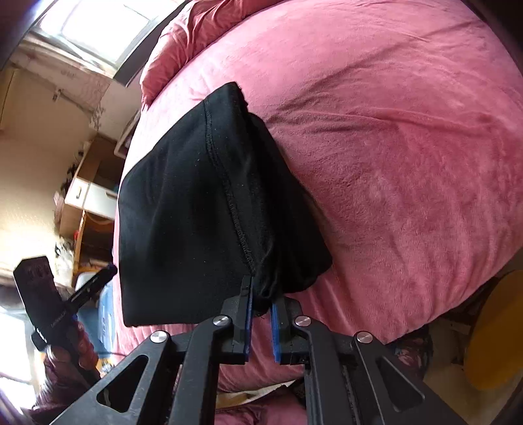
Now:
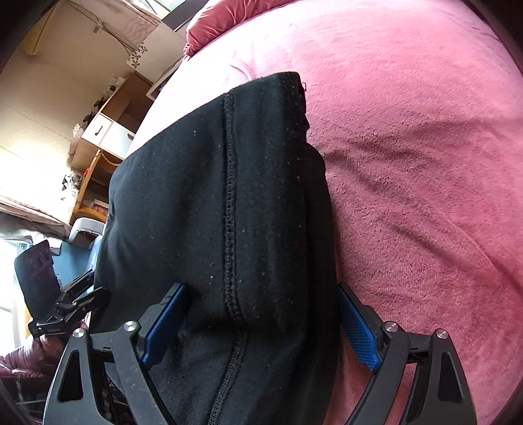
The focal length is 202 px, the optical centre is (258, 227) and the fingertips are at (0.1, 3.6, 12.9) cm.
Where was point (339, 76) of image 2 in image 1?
[265, 81]
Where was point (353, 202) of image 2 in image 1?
[288, 133]
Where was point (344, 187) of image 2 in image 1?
[282, 129]
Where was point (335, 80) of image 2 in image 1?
[264, 83]
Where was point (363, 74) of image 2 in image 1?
[279, 74]
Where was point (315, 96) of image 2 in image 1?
[254, 96]
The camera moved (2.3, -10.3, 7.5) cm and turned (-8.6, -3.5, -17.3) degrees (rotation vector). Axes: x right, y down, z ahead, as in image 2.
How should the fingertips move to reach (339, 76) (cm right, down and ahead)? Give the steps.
Match in image 1: (265, 81)
Lens distortion: too large to triangulate
Depth by eye ≈ 12.7 cm
Right of the camera ≈ 7.0 cm
Down from the camera ≈ -13.0 cm
Offset = (right, down, depth) - fingertips = (7.0, -13.0, 12.7) - (0.1, 3.6, 12.9) = (6.9, -16.6, -0.2) cm
Would the fingertips close on that exact spot? no
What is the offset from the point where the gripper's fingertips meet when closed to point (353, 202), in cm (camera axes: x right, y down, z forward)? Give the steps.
Match in image 1: (288, 133)
Lens distortion: too large to triangulate
Depth by eye ≈ 11.1 cm
Right of the camera ≈ 5.7 cm
Down from the camera ≈ -1.5 cm
Offset = (right, down, depth) - fingertips = (5.7, -1.5, 11.1) - (0.1, 3.6, 12.9) = (5.6, -5.1, -1.8) cm
Would the fingertips close on that exact spot? no
